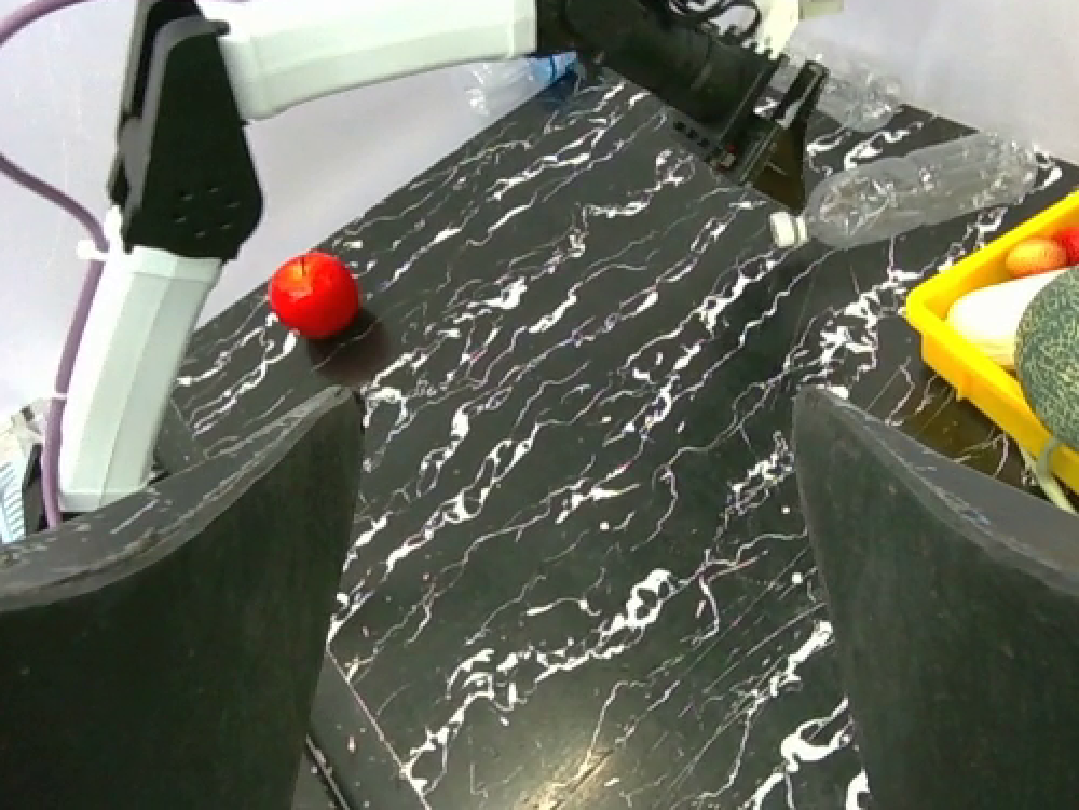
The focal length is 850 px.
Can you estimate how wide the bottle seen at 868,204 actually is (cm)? 6.0 centimeters.
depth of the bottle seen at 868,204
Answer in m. 0.680 meters.
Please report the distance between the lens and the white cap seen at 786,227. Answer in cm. 69.3 centimeters.
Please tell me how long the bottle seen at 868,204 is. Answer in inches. 9.2 inches.
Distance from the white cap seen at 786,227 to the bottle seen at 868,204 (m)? 0.067 meters.
